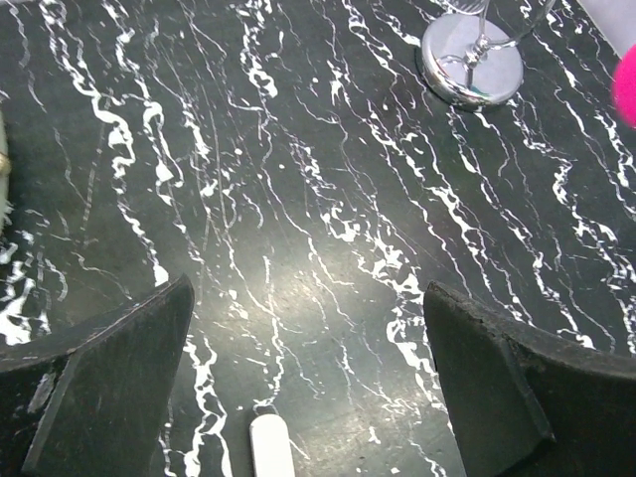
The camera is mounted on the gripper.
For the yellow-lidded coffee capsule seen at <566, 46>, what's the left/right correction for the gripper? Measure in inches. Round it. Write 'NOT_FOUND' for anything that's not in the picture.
NOT_FOUND
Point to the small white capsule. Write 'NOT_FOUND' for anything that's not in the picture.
<270, 447>
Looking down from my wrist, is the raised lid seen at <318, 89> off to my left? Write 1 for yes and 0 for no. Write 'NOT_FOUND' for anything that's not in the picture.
NOT_FOUND
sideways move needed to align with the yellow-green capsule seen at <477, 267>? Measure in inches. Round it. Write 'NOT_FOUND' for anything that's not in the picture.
NOT_FOUND
